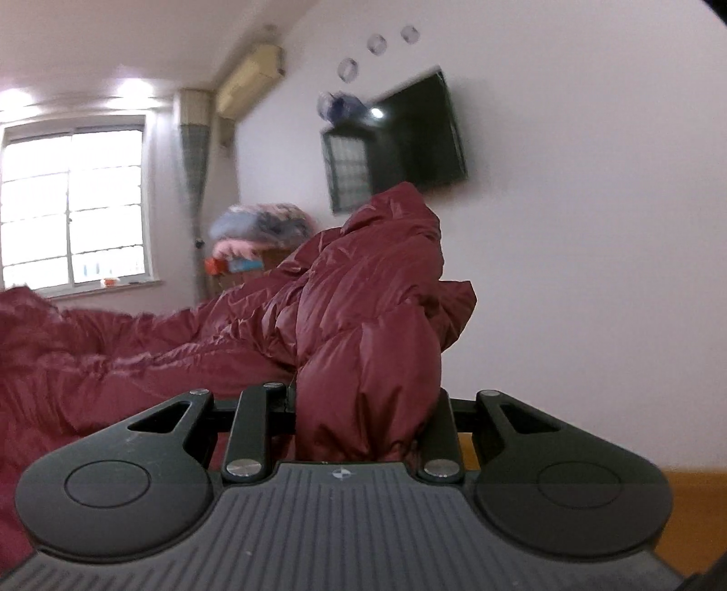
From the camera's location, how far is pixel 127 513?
0.135 feet

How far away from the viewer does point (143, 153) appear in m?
1.935

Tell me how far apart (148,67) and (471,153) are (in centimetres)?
217.3

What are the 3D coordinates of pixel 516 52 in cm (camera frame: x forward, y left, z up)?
(70.1, -46.7, 69.7)

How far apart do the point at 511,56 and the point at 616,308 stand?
0.757 m

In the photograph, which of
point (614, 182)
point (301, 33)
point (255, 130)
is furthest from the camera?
point (255, 130)

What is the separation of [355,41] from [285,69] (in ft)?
1.975

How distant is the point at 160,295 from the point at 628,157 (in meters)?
2.525

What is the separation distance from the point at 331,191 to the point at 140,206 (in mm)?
1604

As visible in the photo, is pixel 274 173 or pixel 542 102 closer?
pixel 542 102

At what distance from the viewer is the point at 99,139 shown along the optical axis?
70.35 inches

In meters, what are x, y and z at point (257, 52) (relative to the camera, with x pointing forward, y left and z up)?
(1.568, 0.573, 1.443)

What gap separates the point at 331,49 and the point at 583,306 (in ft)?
4.879

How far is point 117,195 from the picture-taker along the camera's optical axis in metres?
1.935

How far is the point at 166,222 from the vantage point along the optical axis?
2.075 metres

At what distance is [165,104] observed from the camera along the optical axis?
6.455 ft

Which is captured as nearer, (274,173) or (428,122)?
(428,122)

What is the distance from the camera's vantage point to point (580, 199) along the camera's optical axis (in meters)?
0.690

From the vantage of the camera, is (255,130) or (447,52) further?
(255,130)

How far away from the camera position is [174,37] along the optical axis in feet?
4.608

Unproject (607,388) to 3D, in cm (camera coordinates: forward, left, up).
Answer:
(69.6, -68.2, -25.1)

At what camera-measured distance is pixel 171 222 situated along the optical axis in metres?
2.095

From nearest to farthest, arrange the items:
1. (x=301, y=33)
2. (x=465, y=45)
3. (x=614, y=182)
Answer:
(x=614, y=182), (x=465, y=45), (x=301, y=33)
